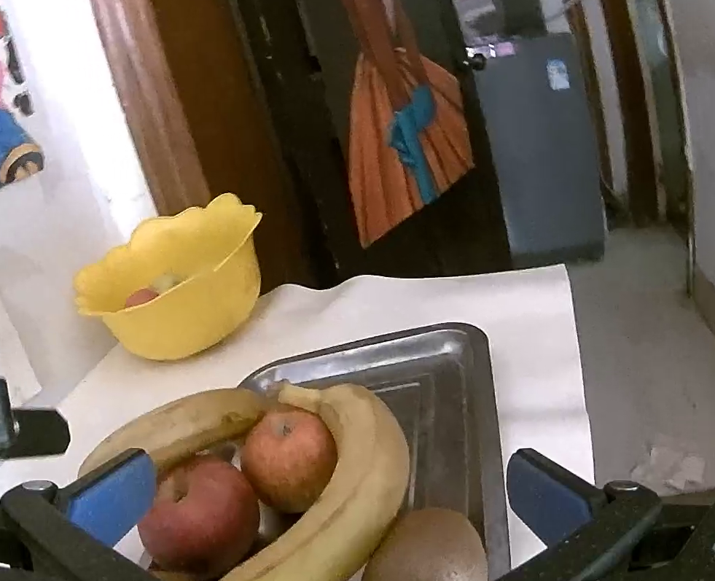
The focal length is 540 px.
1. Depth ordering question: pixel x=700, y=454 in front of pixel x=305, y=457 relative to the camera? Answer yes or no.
no
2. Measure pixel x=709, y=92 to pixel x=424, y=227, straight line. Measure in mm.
around 827 mm
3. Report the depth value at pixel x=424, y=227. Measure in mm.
around 1174 mm
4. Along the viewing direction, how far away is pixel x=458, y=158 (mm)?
around 1325 mm
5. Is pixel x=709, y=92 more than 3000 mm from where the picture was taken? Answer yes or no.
no
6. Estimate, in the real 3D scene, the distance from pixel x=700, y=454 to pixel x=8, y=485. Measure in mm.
around 1217 mm
